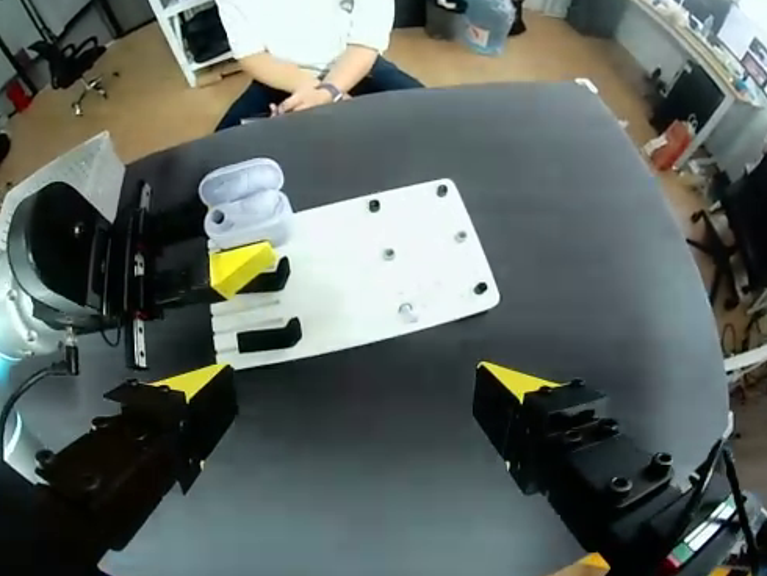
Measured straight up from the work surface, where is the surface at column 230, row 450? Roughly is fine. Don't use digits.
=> Zero inches
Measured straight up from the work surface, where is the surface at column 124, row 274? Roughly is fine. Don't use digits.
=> Seven inches
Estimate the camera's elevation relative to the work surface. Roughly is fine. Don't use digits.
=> Thirteen inches
